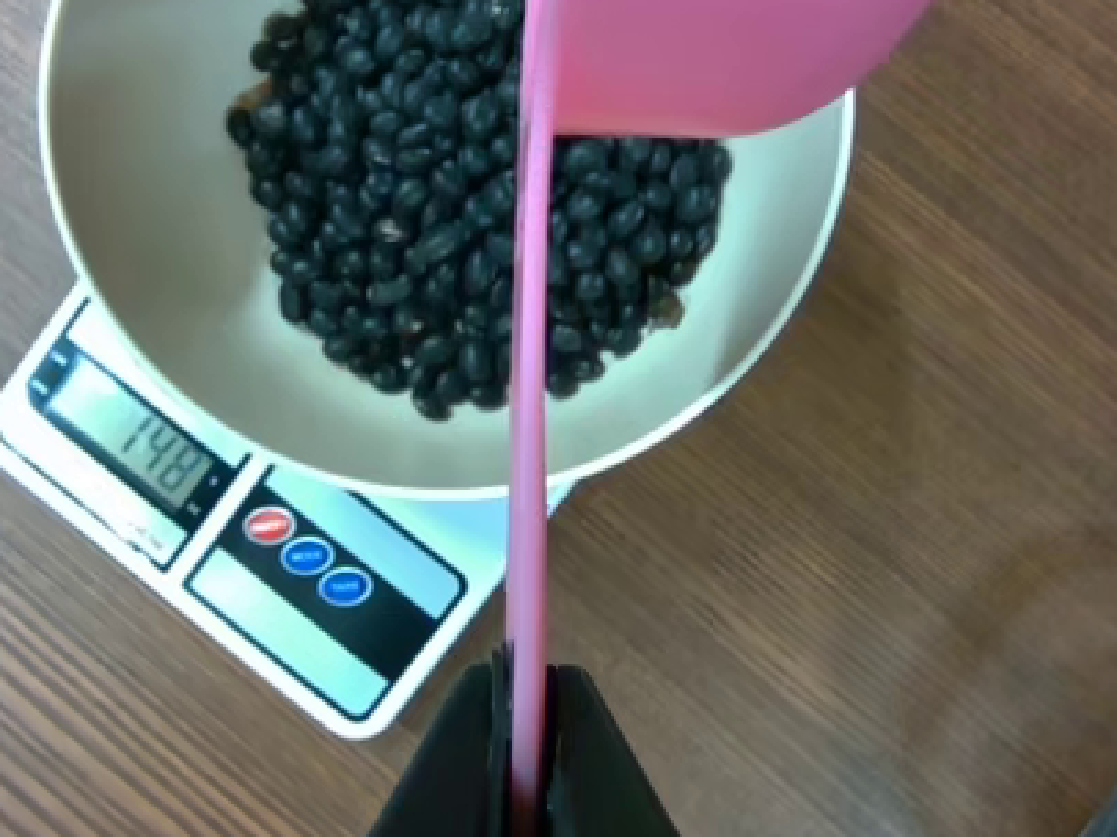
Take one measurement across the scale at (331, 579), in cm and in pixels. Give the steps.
Physical size ≈ 15.2 cm
Edge pixels: (42, 335), (452, 642)
Apparent size = √((452 − 42)² + (642 − 335)²) = 512 px
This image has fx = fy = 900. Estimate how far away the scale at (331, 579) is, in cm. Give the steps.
Depth = focal length × physical size / apparent size = 900 × 15.2 / 512 = 26.7 cm
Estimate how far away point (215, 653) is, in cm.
27.8
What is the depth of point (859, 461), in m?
0.280
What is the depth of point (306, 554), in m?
0.259
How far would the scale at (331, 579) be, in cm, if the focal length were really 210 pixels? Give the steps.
Depth = focal length × physical size / apparent size = 210 × 15.2 / 512 = 6.2 cm
